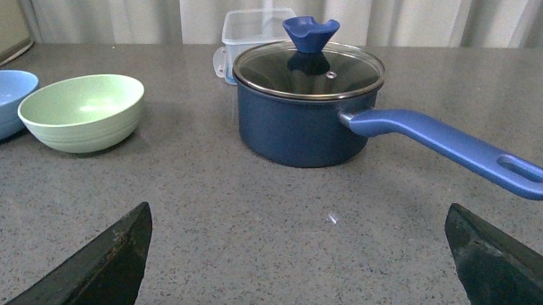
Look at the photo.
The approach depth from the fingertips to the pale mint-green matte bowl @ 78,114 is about 13.2 inches.
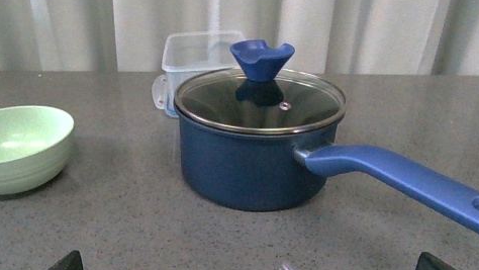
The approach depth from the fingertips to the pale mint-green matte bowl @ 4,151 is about 13.3 inches.
